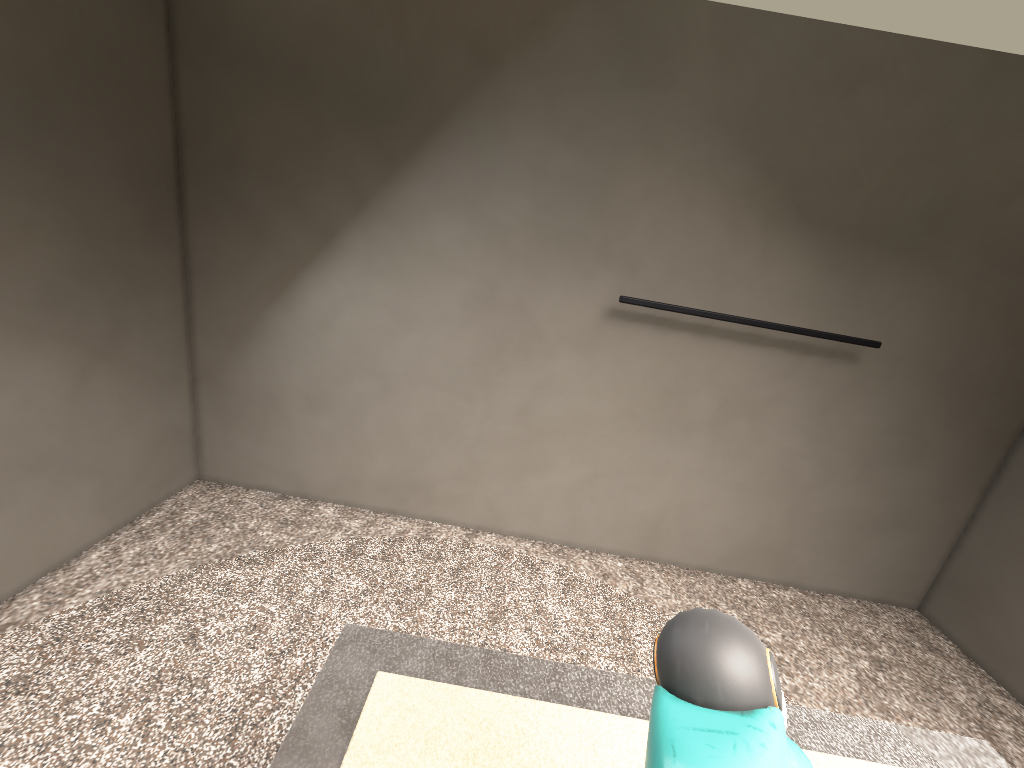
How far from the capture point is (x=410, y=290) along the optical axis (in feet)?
5.910

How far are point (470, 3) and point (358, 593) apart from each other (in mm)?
2330

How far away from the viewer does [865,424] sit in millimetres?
1858

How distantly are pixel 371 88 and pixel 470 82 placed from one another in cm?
39.7

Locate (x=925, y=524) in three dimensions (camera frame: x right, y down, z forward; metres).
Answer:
(2.054, 0.698, 1.984)

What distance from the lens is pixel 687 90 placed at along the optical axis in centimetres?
153.0

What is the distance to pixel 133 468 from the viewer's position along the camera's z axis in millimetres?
1753

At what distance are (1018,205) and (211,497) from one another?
148.71 inches

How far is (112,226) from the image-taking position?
1490 millimetres

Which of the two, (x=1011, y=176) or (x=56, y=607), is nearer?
(x=56, y=607)

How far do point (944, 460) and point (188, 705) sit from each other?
3.128 m

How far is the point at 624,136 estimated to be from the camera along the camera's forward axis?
1.584m

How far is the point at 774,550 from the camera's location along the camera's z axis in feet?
6.800

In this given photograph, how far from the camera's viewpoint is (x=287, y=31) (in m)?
1.548

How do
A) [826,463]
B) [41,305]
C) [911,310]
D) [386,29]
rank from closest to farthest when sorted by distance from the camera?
1. [41,305]
2. [386,29]
3. [911,310]
4. [826,463]

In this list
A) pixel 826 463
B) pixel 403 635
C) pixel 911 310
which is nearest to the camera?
pixel 403 635

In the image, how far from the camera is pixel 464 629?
1.559m

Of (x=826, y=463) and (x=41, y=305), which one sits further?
(x=826, y=463)

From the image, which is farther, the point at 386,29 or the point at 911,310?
the point at 911,310

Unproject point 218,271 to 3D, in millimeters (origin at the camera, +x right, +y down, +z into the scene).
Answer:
(-1342, -514, 1826)

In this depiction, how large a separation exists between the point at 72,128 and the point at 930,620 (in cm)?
420.8

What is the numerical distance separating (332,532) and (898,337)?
2.725 metres

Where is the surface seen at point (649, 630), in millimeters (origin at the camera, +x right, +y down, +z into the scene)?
(587, 1052, 1704)
